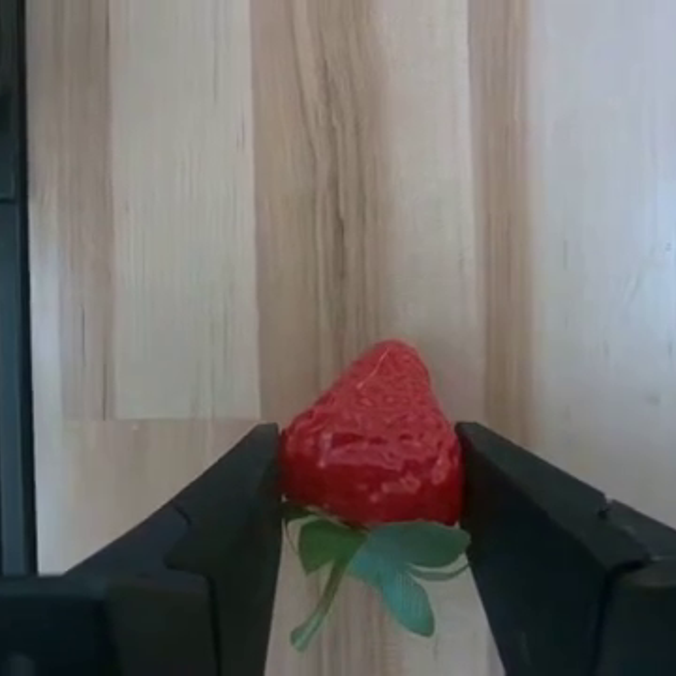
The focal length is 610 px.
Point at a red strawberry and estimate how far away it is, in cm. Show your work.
Pixel: (368, 453)
Opposite edges: (283, 435), (452, 431)
Apparent span = sqrt((452 - 283)^2 + (435 - 431)^2) = 169 px
Physical span: about 2.6 cm
Distance from the camera = focal length * physical span / apparent span = 610 * 2.6 / 169 = 9.4 cm
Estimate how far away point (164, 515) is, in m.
0.07
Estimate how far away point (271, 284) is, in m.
0.12
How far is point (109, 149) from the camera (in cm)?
13.3
